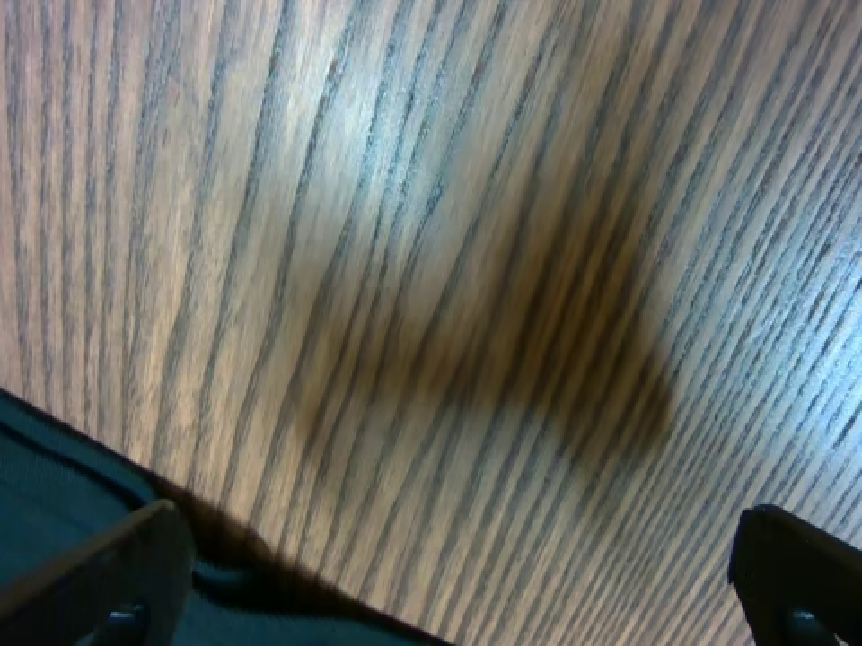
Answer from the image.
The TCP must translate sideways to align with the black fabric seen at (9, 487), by 12 centimeters left.
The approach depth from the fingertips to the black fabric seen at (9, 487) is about 4 centimeters.
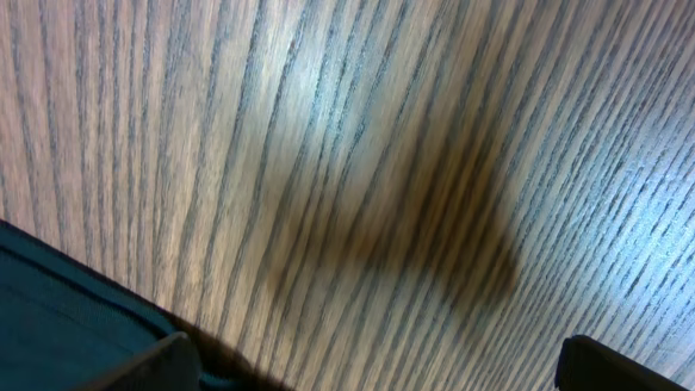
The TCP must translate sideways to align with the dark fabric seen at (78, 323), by 12 centimeters left.
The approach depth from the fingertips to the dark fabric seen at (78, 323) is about 4 centimeters.
